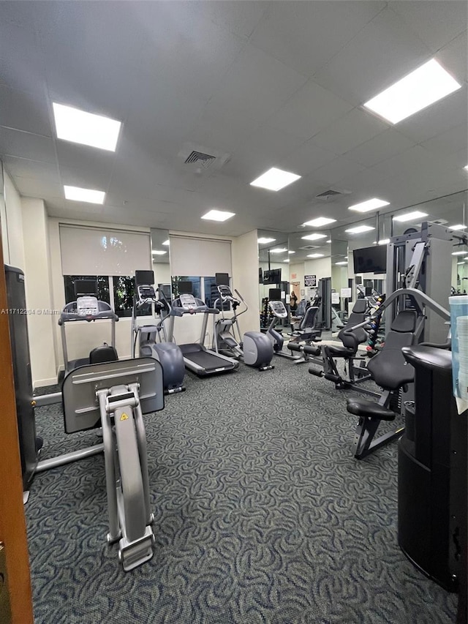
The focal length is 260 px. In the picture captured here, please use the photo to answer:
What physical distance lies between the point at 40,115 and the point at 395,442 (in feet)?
15.6

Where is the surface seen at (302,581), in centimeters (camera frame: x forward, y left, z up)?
(133, -35, -137)

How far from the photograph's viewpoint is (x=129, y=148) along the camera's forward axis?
127 inches

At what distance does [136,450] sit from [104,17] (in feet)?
9.17

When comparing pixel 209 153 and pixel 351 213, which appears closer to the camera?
pixel 209 153

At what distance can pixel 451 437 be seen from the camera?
113cm

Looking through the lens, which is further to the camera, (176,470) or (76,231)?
(76,231)

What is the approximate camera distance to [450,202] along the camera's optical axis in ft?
17.5

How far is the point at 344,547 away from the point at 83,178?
5035mm

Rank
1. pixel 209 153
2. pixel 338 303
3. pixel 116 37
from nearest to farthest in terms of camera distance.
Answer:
pixel 116 37
pixel 209 153
pixel 338 303

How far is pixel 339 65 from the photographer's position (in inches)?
85.5

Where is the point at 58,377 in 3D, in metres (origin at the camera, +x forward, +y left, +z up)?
(4.65, 3.13, -1.16)

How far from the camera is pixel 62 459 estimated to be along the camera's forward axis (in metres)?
2.27

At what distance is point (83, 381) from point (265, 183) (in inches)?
158

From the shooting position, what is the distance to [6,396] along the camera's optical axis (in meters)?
0.59

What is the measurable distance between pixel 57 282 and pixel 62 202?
1.71m

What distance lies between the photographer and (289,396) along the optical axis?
3.70m

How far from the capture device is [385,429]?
9.05 ft

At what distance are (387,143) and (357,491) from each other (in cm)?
386

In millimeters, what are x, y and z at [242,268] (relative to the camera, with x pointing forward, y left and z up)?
(7875, -255, 1308)

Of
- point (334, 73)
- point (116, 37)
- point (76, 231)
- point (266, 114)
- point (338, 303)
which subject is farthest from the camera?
point (338, 303)

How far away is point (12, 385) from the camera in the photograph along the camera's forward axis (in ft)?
2.00
